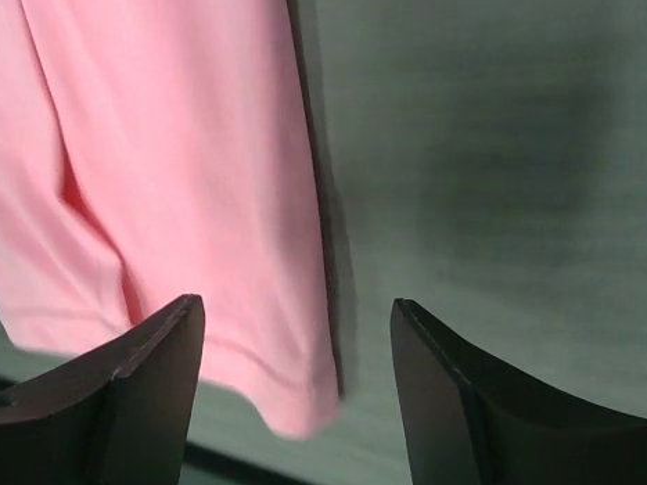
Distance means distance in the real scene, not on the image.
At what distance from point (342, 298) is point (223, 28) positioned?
9.3cm

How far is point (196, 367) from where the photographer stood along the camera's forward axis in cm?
13.6

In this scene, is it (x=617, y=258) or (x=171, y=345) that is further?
(x=617, y=258)

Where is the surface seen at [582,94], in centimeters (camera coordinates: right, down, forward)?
(5.9, -3.4, 12.6)

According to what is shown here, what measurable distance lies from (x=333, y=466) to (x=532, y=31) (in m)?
0.18

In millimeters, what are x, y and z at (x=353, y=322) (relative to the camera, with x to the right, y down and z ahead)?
(10, 27, 187)

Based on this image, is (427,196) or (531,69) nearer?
(531,69)

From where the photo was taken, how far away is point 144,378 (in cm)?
9.3

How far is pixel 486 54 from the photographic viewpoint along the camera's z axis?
0.13 meters

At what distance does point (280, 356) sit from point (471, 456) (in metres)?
0.12

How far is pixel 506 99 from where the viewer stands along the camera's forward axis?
0.438 feet

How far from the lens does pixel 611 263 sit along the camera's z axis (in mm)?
140

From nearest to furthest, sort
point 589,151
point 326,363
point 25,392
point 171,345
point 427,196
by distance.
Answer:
point 25,392
point 171,345
point 589,151
point 427,196
point 326,363

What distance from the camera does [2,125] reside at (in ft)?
0.74

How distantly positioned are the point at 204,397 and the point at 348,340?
0.09 metres

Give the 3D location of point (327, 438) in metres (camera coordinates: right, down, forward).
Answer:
(0.002, 0.080, 0.220)

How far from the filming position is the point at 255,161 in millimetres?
173

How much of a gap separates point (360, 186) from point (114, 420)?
0.10 metres

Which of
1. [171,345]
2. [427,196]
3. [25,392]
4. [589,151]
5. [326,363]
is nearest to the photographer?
[25,392]

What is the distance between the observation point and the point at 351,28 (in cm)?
14.3

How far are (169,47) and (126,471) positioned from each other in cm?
13.3

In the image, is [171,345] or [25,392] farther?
[171,345]

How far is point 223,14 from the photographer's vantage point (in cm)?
15.7
